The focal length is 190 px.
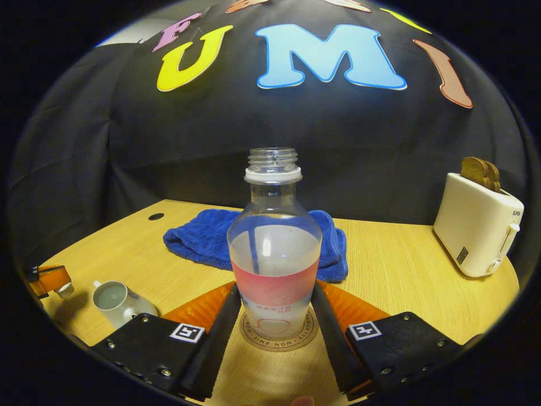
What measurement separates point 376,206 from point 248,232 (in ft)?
1.277

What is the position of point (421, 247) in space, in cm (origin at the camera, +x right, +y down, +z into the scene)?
(29.9, 9.8, 25.2)

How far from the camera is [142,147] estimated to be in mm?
580

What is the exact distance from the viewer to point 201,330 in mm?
65

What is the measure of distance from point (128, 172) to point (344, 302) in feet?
3.282

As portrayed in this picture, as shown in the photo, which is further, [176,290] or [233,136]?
[233,136]

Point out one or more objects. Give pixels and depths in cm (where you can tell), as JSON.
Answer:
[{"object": "water bottle", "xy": [274, 248]}, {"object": "coaster", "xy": [278, 338], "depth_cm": 12.9}]

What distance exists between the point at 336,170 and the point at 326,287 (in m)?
0.327

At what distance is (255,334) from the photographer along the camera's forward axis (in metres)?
0.144

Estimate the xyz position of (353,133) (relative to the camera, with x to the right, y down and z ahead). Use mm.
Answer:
(181, -173, 338)

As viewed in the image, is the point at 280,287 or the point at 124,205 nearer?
the point at 280,287

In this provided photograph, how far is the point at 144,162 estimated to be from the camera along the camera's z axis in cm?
60.6

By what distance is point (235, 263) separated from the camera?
0.319 feet

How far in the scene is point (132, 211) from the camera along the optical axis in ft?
2.637

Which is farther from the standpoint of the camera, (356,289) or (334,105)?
(334,105)

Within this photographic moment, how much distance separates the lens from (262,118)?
39.8 cm

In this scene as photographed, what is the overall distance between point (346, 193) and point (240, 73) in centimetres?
45.8

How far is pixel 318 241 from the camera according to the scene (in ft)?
0.320
